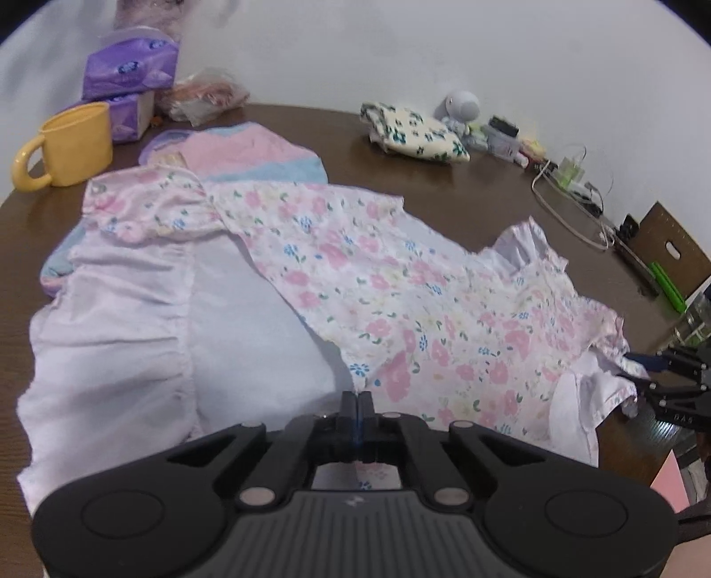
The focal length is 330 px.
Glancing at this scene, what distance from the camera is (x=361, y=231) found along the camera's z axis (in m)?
0.277

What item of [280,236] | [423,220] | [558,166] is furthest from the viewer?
[558,166]

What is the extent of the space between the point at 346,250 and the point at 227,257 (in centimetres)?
9.2

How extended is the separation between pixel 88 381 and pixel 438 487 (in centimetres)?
17.8

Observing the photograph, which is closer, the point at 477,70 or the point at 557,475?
the point at 557,475

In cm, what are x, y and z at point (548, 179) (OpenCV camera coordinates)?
(53.6, -40.3, 75.1)

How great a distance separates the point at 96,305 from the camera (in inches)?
6.30

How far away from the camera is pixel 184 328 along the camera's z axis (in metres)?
0.179

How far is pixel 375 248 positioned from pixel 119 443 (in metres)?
0.229

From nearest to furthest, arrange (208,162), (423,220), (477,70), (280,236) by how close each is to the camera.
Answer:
(280,236), (208,162), (423,220), (477,70)

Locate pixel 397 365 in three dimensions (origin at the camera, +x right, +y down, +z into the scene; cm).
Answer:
(2.5, 2.5, 19.7)

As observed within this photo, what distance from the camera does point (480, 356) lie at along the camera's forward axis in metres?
0.222

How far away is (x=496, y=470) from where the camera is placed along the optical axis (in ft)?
0.220

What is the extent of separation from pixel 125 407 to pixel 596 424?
326mm

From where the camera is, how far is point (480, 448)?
3.10 inches

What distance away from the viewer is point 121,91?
0.262 meters

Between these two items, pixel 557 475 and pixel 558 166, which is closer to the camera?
pixel 557 475

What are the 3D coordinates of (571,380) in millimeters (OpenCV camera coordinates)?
(186, 49, 240)

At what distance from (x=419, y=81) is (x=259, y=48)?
0.358 m

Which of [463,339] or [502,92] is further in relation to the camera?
[502,92]

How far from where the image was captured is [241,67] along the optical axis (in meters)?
0.470

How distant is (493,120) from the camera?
69.8 centimetres

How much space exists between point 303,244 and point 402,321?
0.095 m
